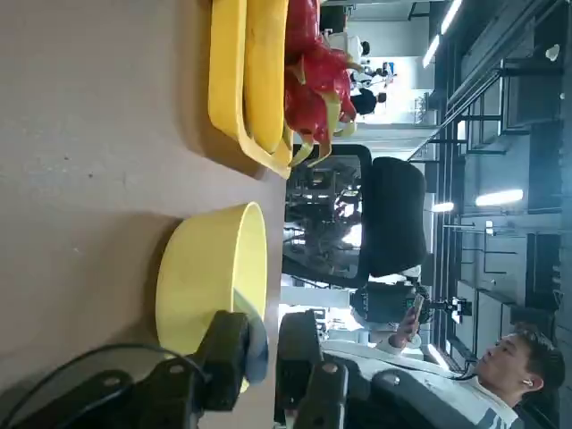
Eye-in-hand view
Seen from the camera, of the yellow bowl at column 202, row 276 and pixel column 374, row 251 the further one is pixel column 374, row 251.
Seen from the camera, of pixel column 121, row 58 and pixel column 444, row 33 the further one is pixel column 444, row 33.
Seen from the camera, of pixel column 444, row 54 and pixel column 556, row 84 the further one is pixel column 444, row 54.
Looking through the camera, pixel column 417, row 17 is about 6.23 m away.
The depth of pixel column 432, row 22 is 6.18 m.
